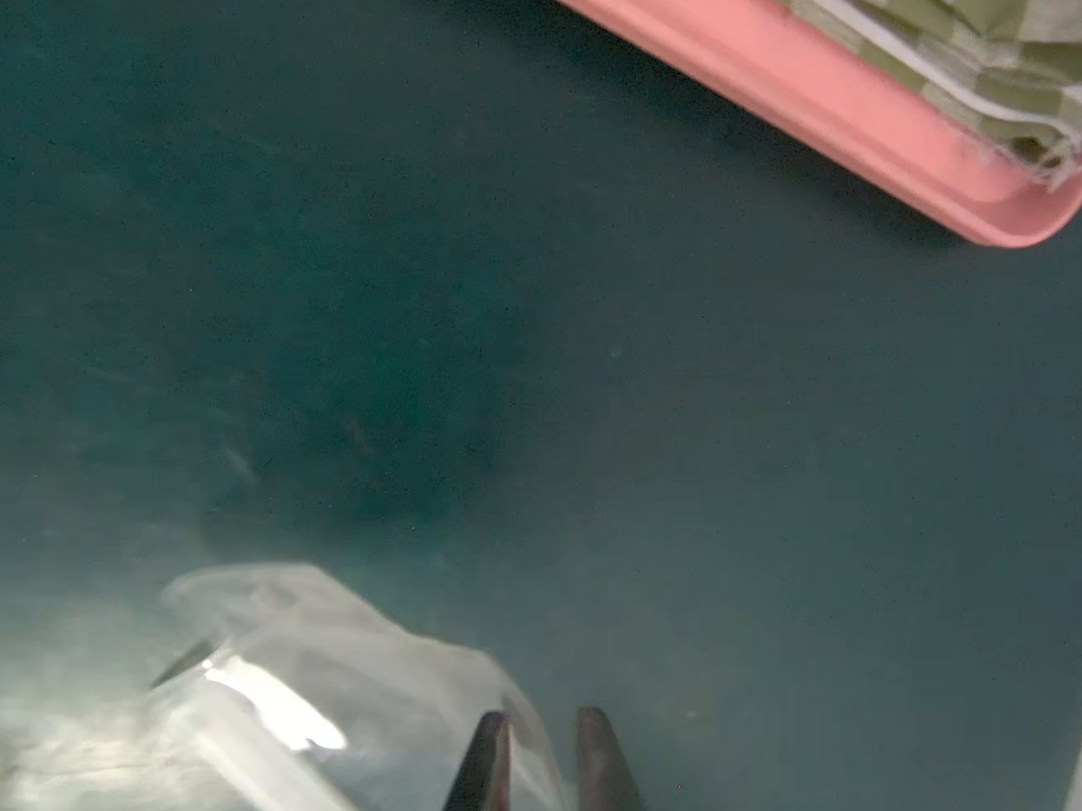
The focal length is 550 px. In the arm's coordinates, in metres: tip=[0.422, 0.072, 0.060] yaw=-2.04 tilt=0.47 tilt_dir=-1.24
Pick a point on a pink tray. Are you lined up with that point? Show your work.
Pink tray: pixel (794, 76)
Where the gripper would land: (479, 623)
Offset right in the image ≈ 0.077 m
Offset up in the image ≈ 0.124 m
Image right, in the arm's axes = (cos(yaw), sin(yaw)) = (cos(-2.04), sin(-2.04)) = (-0.452, -0.892)
Image up, in the arm's axes = (-sin(yaw), cos(yaw)) = (0.892, -0.452)
Move = offset right * image right + offset up * image up = 0.077 * (-0.452, -0.892) + 0.124 * (0.892, -0.452) = (0.076, -0.125) m
Goal = tip + move = (0.422, 0.072) + (0.076, -0.125) = (0.498, -0.053) m
Length of the move = sqrt(0.076^2 + (-0.125)^2) = 0.146 m
Lined up (within 0.02 m)? 0.146 >= 0.02, so no
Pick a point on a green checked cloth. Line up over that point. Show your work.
Green checked cloth: pixel (967, 23)
Where the gripper would land: (479, 623)
Offset right in the image ≈ 0.131 m
Offset up in the image ≈ 0.144 m
Image right, in the arm's axes = (cos(yaw), sin(yaw)) = (cos(-2.04), sin(-2.04)) = (-0.452, -0.892)
Image up, in the arm's axes = (-sin(yaw), cos(yaw)) = (0.892, -0.452)
Move = offset right * image right + offset up * image up = 0.131 * (-0.452, -0.892) + 0.144 * (0.892, -0.452) = (0.069, -0.182) m
Goal = tip + move = (0.422, 0.072) + (0.069, -0.182) = (0.491, -0.110) m
Length of the move = sqrt(0.069^2 + (-0.182)^2) = 0.195 m
Lined up already (within 0.02 m)? 0.195 >= 0.02, so no
